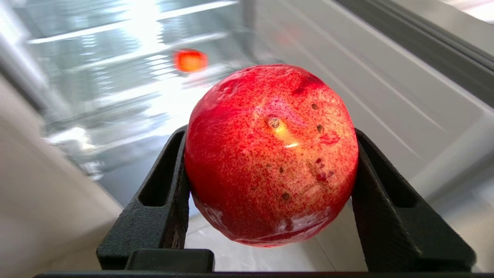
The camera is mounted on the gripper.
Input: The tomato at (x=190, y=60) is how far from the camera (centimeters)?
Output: 71.7 cm
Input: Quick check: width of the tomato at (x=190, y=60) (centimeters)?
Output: 6.5 cm
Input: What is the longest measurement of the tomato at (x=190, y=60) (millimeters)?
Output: 101 mm
